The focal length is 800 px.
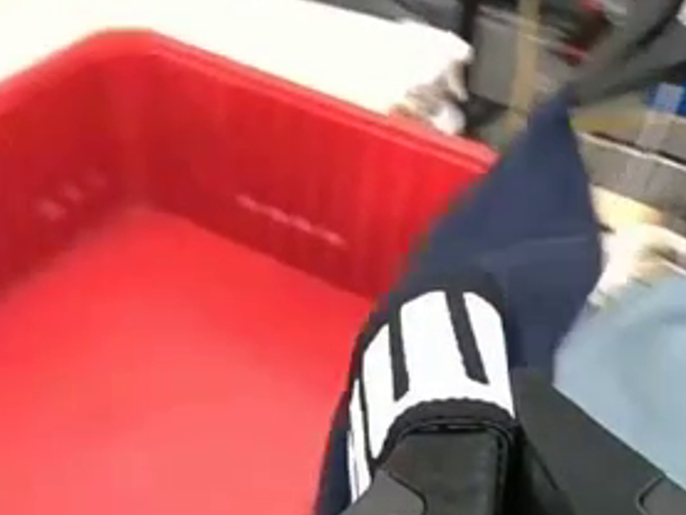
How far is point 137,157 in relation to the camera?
0.836m

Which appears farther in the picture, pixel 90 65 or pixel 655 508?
pixel 90 65

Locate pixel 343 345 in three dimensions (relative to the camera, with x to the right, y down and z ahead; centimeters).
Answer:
(0.1, 8.1, 73.8)

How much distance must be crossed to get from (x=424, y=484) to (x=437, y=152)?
628 millimetres

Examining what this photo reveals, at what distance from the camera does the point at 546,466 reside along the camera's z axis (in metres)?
0.075

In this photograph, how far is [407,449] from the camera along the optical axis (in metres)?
0.079

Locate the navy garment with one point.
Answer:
[501, 263]

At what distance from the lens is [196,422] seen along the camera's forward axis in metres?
0.664

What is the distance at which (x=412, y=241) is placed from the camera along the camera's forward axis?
743 millimetres

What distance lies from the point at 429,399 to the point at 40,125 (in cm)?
70.4

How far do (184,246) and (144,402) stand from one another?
20.7 cm

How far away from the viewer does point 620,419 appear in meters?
0.590

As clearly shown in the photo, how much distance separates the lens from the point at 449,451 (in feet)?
0.257

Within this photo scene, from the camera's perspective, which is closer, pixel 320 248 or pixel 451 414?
pixel 451 414

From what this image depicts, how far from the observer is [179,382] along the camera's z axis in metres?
0.698

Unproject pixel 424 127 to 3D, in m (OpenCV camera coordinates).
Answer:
(0.073, -0.113, 0.701)

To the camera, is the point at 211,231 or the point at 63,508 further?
the point at 211,231

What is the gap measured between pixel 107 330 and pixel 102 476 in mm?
160
